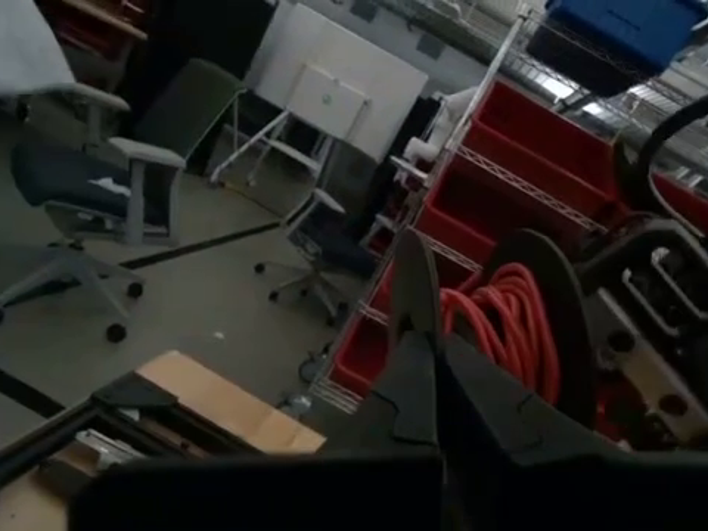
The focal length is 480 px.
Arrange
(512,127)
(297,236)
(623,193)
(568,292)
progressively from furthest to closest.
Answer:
(297,236), (512,127), (623,193), (568,292)

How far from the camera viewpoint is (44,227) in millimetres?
2365

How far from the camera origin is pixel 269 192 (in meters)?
4.789

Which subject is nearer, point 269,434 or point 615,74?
point 269,434

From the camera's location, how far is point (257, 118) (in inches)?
188.20

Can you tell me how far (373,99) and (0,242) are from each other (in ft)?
10.765

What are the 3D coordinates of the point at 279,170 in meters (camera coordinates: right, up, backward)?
(-0.738, 0.956, -4.893)

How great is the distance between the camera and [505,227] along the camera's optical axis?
168.6cm

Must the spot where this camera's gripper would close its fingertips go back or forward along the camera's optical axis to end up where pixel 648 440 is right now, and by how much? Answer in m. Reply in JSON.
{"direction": "forward", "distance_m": 0.023}

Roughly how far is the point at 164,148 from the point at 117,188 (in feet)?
0.722

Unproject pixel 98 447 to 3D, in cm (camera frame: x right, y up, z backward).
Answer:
(-22.3, -16.0, -43.5)

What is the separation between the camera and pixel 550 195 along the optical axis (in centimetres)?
159.9

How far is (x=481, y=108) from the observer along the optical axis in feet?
5.383

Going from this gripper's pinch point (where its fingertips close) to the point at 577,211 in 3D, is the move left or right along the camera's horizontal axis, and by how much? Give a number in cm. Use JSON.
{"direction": "right", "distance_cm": 75.5}

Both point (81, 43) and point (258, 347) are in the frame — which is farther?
point (81, 43)

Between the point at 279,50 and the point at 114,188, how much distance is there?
3.304 meters

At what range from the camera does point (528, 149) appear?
5.613 ft

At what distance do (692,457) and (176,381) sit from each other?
2.001ft

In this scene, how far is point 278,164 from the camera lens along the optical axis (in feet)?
16.048

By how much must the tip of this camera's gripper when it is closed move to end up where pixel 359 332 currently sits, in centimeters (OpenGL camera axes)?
(0.3, -23.6, -172.1)

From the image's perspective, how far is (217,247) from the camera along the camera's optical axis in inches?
127.20

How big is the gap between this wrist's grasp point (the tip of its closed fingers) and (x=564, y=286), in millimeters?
45

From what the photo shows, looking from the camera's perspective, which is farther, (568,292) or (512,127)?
(512,127)

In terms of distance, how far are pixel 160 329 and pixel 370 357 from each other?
0.909 m

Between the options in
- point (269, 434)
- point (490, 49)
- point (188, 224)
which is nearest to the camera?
point (269, 434)

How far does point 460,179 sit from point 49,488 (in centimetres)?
154.9

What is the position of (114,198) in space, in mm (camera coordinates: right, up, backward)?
(-825, 232, -1722)
